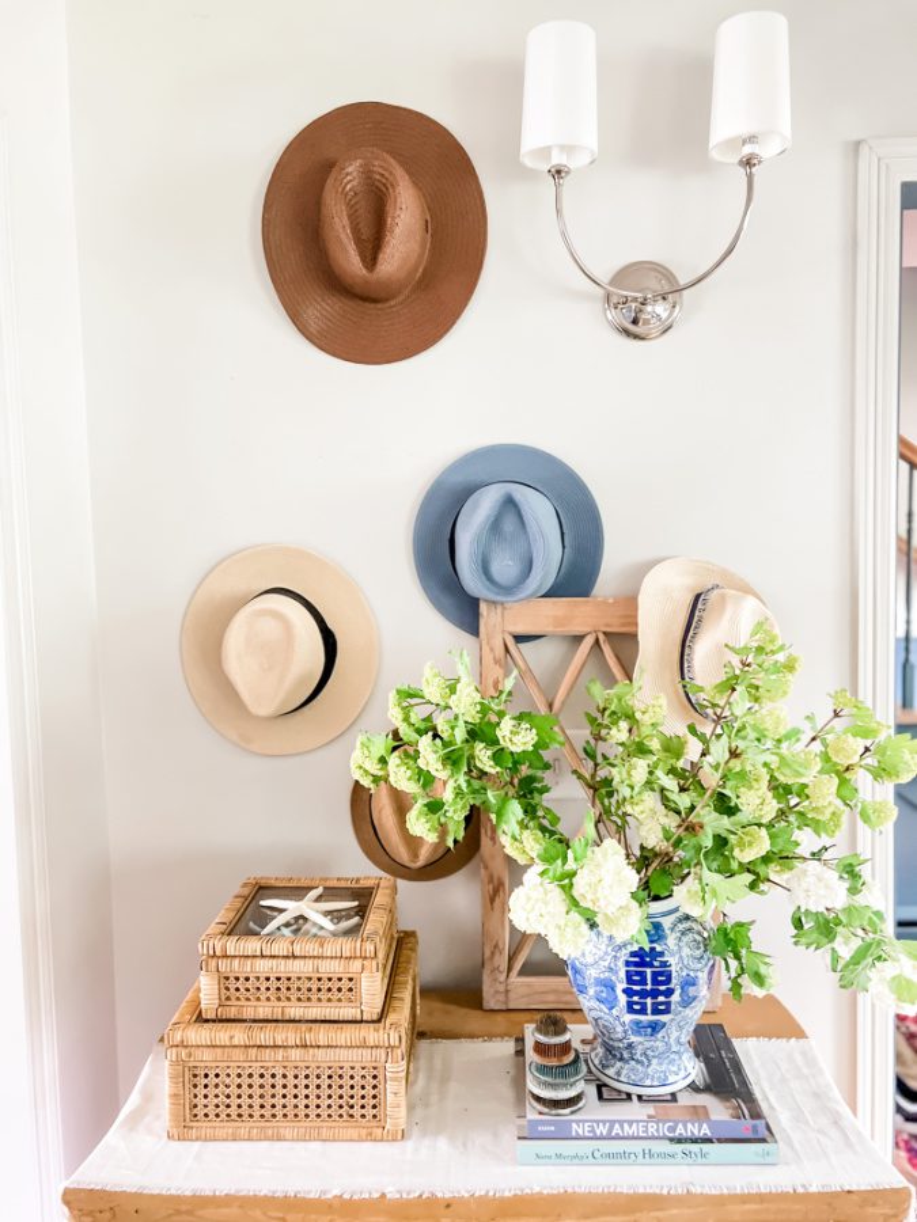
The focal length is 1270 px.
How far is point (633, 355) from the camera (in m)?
2.04
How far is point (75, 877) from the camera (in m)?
2.02
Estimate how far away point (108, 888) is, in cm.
212.6
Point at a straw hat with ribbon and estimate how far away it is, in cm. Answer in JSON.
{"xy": [374, 232], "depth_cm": 194.0}
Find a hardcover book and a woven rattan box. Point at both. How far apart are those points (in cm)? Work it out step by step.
Hardcover book: at (655, 1119), depth ≈ 164.9 cm
Woven rattan box: at (294, 1073), depth ≈ 169.3 cm
Difference across the image ≈ 47.5 cm
Depth difference = 169.3 - 164.9 = 4.4 cm
Total distance = sqrt(difference across the image^2 + depth difference^2) = sqrt(47.5^2 + 4.4^2) = 47.7 cm
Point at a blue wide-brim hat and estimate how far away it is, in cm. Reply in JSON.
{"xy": [476, 550], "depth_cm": 194.8}
